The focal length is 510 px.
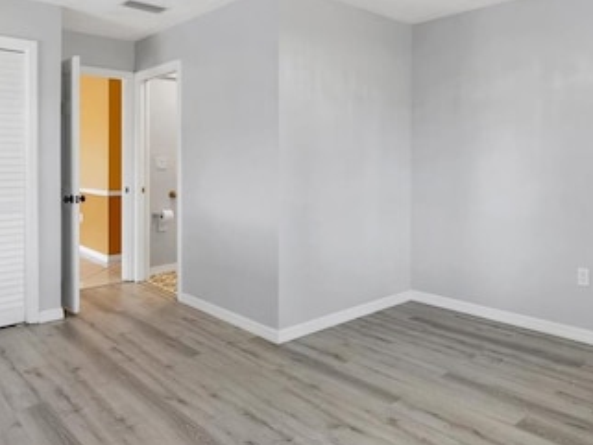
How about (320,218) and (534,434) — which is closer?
(534,434)

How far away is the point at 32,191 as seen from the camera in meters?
3.92

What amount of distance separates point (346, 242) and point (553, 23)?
2.25 m

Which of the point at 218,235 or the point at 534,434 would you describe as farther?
the point at 218,235

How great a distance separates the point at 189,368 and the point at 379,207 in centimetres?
204

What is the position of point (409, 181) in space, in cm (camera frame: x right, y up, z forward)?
(104, 39, 461)

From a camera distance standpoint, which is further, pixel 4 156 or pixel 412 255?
pixel 412 255

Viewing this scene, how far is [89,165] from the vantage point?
21.2 ft

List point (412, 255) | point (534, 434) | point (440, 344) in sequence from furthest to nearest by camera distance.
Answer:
point (412, 255)
point (440, 344)
point (534, 434)

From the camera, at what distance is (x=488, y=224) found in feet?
13.4

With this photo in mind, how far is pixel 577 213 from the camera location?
3.57m

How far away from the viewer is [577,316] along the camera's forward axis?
143 inches

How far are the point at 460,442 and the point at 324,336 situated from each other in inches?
58.1

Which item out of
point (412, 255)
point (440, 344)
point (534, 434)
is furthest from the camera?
point (412, 255)

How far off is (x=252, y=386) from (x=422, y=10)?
3.14 m

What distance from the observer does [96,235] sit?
6.37 meters

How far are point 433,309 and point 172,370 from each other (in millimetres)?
2280

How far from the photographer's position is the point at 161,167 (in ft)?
18.3

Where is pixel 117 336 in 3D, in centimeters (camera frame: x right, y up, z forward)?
(-127, -79, 376)

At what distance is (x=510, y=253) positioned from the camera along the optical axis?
3.98 meters

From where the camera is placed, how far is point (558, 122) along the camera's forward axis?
141 inches

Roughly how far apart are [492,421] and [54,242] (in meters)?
3.34

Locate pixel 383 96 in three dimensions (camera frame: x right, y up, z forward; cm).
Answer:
(76, 110, 427)
